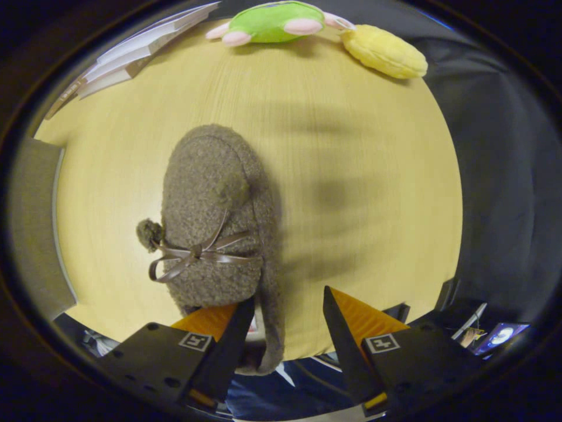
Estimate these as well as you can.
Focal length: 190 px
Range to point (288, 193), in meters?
About 0.191 meters.
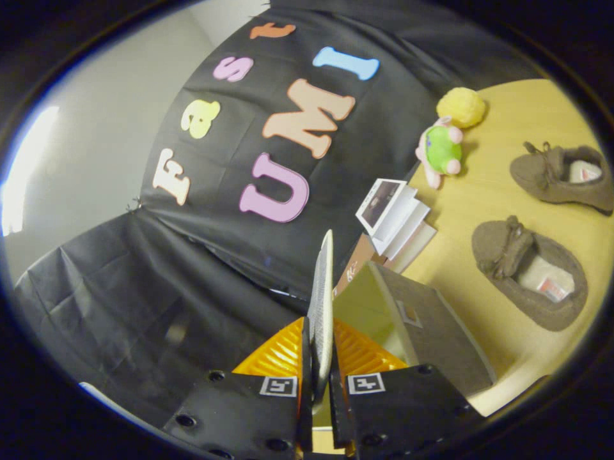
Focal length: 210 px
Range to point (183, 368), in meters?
About 0.472 meters.
